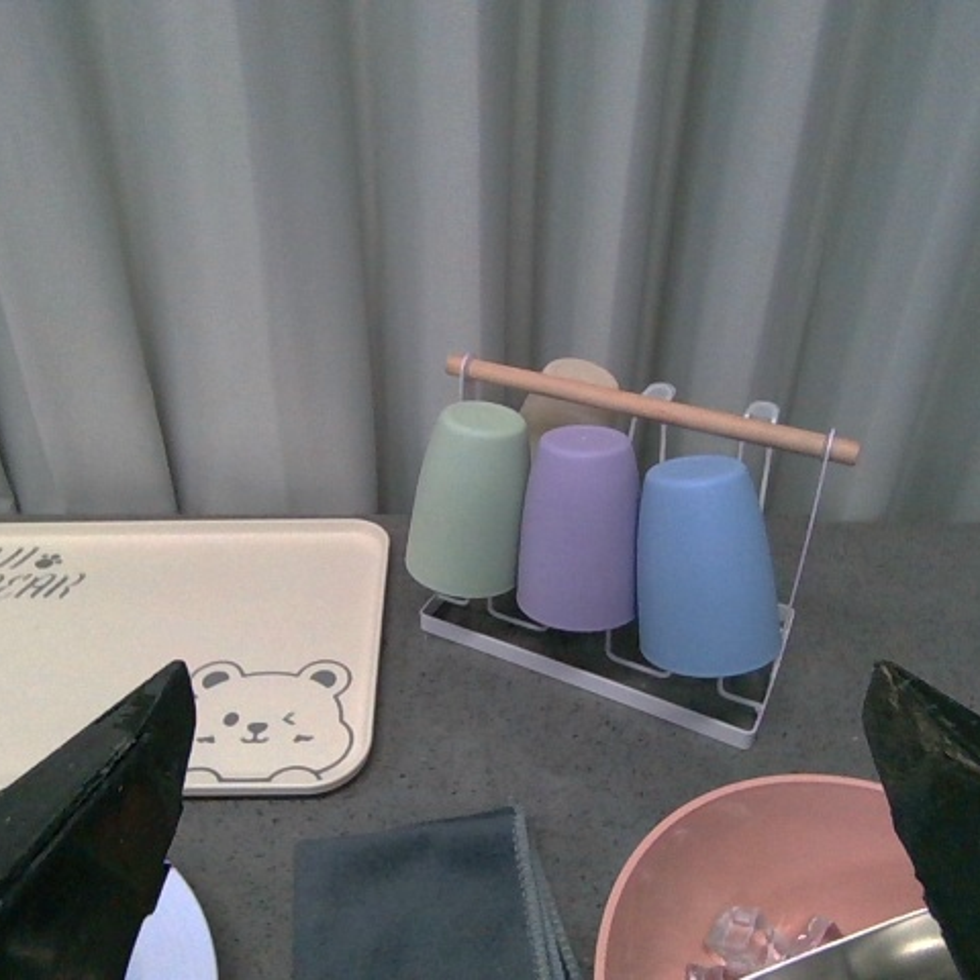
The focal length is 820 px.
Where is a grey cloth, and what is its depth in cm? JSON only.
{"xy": [435, 899], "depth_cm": 37.9}
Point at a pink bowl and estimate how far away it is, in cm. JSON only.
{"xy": [789, 846], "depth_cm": 33.9}
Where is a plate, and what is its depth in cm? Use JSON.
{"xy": [172, 948], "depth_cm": 34.6}
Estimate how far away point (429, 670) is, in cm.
53.1
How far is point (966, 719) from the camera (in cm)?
8.7
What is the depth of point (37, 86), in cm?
53.1
